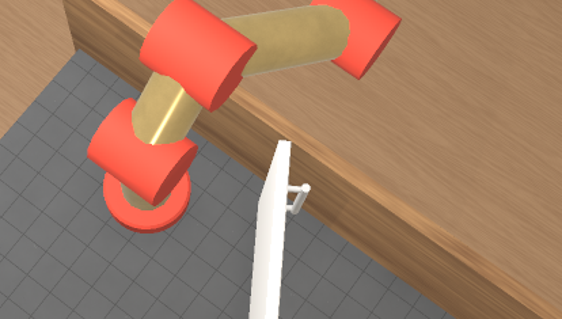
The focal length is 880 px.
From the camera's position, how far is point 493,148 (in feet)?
7.730

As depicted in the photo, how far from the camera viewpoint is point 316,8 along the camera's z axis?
1117 millimetres

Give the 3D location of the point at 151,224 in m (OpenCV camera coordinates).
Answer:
(-0.180, 0.090, 1.209)

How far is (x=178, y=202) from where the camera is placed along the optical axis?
4.012 feet

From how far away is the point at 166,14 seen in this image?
0.990 m

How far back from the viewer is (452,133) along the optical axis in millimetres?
2357

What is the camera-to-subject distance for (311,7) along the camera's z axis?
3.662 ft

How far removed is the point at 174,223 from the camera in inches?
48.75

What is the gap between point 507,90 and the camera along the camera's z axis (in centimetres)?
241.2

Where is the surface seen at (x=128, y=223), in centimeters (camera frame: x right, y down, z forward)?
(-21.2, 8.8, 120.8)

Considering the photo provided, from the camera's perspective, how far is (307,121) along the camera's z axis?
232.3cm
